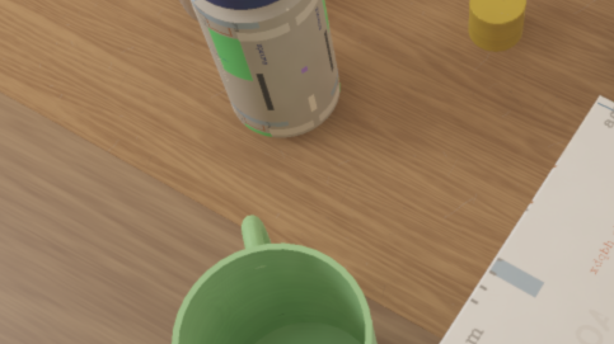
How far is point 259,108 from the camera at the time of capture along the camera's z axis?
0.56m

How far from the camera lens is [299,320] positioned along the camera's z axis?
0.52 meters

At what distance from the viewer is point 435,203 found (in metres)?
0.55

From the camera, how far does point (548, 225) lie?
28.9cm

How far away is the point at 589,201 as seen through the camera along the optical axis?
29.1cm

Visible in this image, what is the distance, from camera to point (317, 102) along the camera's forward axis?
1.853 feet

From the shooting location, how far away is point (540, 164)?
557 mm

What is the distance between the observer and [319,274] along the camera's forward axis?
1.475 feet
